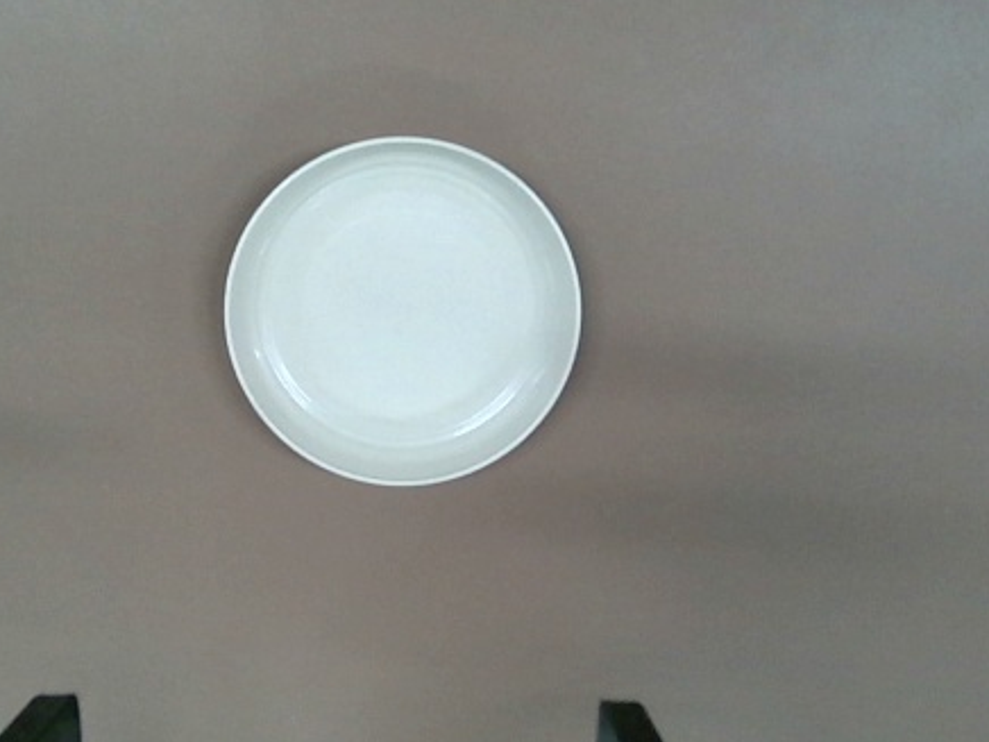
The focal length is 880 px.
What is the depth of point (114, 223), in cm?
49.6
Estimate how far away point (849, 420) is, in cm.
53.4
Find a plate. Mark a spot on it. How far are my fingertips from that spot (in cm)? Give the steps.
Where the fingertips would meet: at (347, 720), depth ~ 16.4 cm
Plate: at (402, 307), depth ~ 50.8 cm
Forward = object depth - fingertip depth = 50.8 - 16.4 = 34.4 cm
Right of the fingertips ~ 0.9 cm
Down from the fingertips ~ -11.3 cm
Total distance = sqrt(forward**2 + right**2 + down**2) = sqrt(34.4**2 + 0.9**2 + (-11.3)**2) = 36.2 cm
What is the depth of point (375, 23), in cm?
46.5
